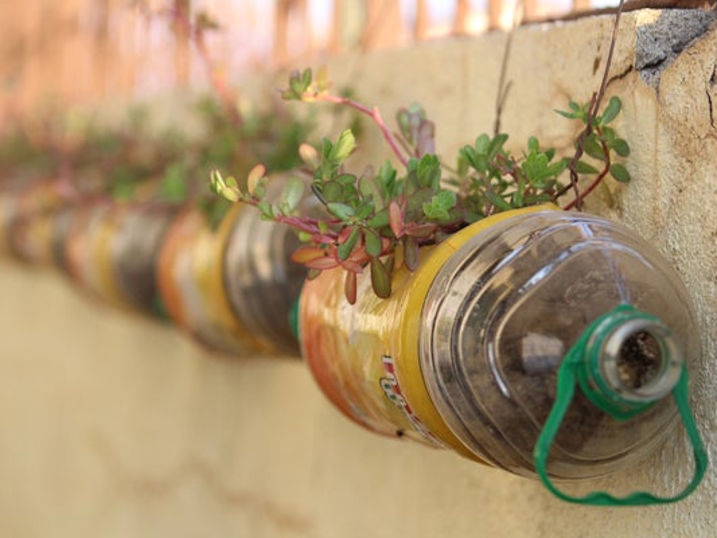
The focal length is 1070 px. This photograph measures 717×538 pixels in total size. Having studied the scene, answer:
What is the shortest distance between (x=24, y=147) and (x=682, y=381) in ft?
6.79

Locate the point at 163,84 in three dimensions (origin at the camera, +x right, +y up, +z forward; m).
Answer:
(-0.41, 0.39, 2.25)

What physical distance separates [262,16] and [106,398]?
91 centimetres

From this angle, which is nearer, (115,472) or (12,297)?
(115,472)

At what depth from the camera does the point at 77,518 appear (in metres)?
2.48

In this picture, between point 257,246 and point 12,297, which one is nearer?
point 257,246

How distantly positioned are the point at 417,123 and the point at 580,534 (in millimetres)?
416

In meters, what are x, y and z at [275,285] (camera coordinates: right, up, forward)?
(-0.09, -0.02, 1.22)

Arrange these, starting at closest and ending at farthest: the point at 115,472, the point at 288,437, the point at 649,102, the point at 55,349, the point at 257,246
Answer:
the point at 649,102 < the point at 257,246 < the point at 288,437 < the point at 115,472 < the point at 55,349

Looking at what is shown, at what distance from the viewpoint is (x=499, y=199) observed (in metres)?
0.86

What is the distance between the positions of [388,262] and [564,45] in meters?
0.30

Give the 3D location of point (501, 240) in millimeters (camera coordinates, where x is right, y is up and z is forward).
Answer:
(101, 20, 752)

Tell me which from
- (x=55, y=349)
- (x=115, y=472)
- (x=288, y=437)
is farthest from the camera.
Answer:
(x=55, y=349)

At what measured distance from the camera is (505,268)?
725mm

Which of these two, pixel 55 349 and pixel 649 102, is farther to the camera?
pixel 55 349

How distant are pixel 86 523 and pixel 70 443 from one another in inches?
8.9

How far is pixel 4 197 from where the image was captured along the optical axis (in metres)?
2.43

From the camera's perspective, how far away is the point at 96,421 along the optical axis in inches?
92.9

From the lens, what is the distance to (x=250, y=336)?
1.33m

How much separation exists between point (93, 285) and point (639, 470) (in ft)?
3.96

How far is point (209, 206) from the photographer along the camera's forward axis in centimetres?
136

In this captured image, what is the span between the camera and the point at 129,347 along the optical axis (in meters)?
2.17

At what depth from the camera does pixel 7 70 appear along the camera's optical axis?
3423 mm
